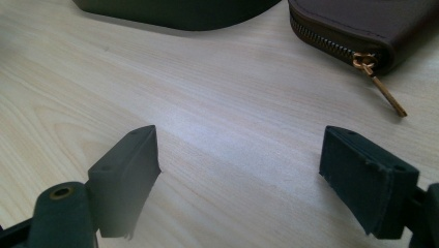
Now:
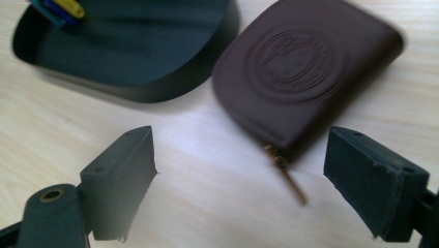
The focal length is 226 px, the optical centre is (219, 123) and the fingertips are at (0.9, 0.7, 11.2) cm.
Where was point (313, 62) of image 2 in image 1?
out of view
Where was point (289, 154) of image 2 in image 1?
[391, 56]
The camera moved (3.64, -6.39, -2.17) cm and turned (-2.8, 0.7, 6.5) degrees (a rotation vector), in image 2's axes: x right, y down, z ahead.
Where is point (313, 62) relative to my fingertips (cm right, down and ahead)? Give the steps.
In image 1: out of view, so can't triangulate
Depth ≈ 13.5 cm
Right of the camera = (x − centre x) × depth ÷ focal length = (313 − 219) × 13.5 ÷ 226 = 5.6 cm
Down from the camera = (y − centre y) × depth ÷ focal length = (62 − 123) × 13.5 ÷ 226 = -3.6 cm
From the fingertips = (right, down, depth) − fingertips = (5.6, -3.6, 13.5) − (0.9, 0.7, 11.2) = (4.7, -4.3, 2.3) cm
If I closed now, would that point be between the fingertips? no
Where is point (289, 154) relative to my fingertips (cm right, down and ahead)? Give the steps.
In image 1: (391, 56)
Lens distortion: small
With the camera's turn undone = (391, 56) rotated by (2.8, -0.7, -6.5) degrees = (380, 25)
Disparity in y = 25 − 154 = -129 px
Pixels from centre = 25 − 123 = -98 px
Depth = (focal length × move down − pixels from centre × move ahead) ÷ disparity = (226 × (-6.39) − (-98) × (-2.17)) ÷ (-129) = (-1444.14 − 212.66) ÷ (-129) = -1656.8 ÷ (-129) = 12.8 cm
Right of the camera = (x − centre x) × depth ÷ focal length = (289 − 219) × 12.8 ÷ 226 = 4.0 cm
Down from the camera = (y − centre y) × depth ÷ focal length = (154 − 123) × 12.8 ÷ 226 = 1.8 cm
From the fingertips = (right, down, depth) − fingertips = (4.0, 1.8, 12.8) − (0.9, 0.7, 11.2) = (3.1, 1.1, 1.6) cm
If I closed now, would that point be between the fingertips? maybe
